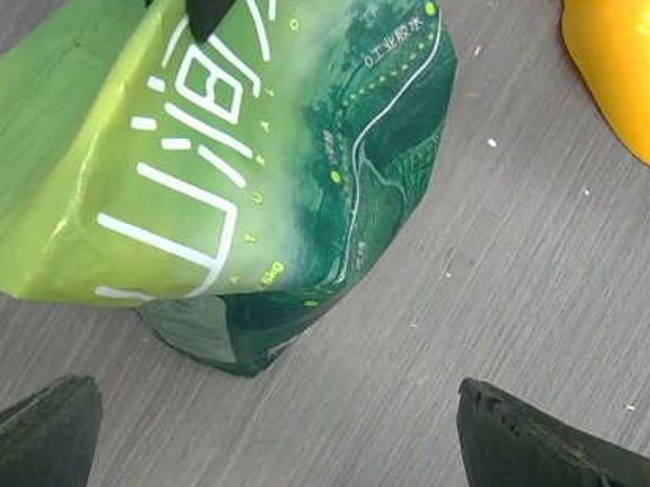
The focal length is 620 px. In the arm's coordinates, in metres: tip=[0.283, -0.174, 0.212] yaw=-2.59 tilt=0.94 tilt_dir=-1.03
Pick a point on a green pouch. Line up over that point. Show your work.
Green pouch: pixel (217, 185)
Going straight down, the gripper lands at: (276, 369)
Offset right in the picture ≈ -0.017 m
Offset up in the picture ≈ 0.058 m
Picture right, in the arm's axes = (cos(yaw), sin(yaw)) = (cos(-2.59), sin(-2.59)) = (-0.852, -0.524)
Picture up, in the arm's axes = (-sin(yaw), cos(yaw)) = (0.524, -0.852)
Move = offset right × picture right + offset up × picture up = -0.017 × (-0.852, -0.524) + 0.058 × (0.524, -0.852) = (0.045, -0.041) m
Target = tip + move = (0.283, -0.174) + (0.045, -0.041) = (0.328, -0.215) m
Length of the move = √(0.045² + (-0.041)²) = 0.061 m
Lined up already (within 0.02 m)? 0.061 ≥ 0.02, so no
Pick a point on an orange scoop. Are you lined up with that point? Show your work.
Orange scoop: pixel (627, 16)
Going straight down, the gripper lands at: (276, 369)
Offset right in the picture ≈ 0.184 m
Offset up in the picture ≈ 0.186 m
Picture right, in the arm's axes = (cos(yaw), sin(yaw)) = (cos(-2.59), sin(-2.59)) = (-0.852, -0.524)
Picture up, in the arm's axes = (-sin(yaw), cos(yaw)) = (0.524, -0.852)
Move = offset right × picture right + offset up × picture up = 0.184 × (-0.852, -0.524) + 0.186 × (0.524, -0.852) = (-0.059, -0.255) m
Target = tip + move = (0.283, -0.174) + (-0.059, -0.255) = (0.224, -0.429) m
Length of the move = √((-0.059)² + (-0.255)²) = 0.262 m
Lined up (within 0.02 m)? 0.262 ≥ 0.02, so no
